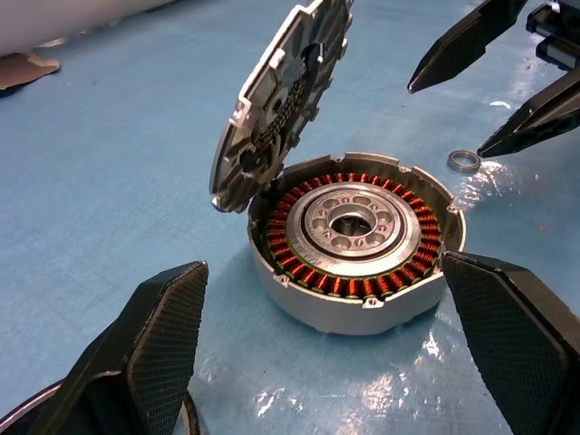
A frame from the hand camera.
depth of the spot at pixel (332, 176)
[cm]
Somewhere near 19 centimeters.
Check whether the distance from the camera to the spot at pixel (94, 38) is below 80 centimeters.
yes
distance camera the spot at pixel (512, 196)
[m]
I'd estimate 0.20 meters.
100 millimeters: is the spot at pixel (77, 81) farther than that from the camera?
yes
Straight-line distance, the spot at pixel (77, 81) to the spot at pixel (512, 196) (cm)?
Just about 37 centimeters.
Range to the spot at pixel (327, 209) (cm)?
16 centimeters.
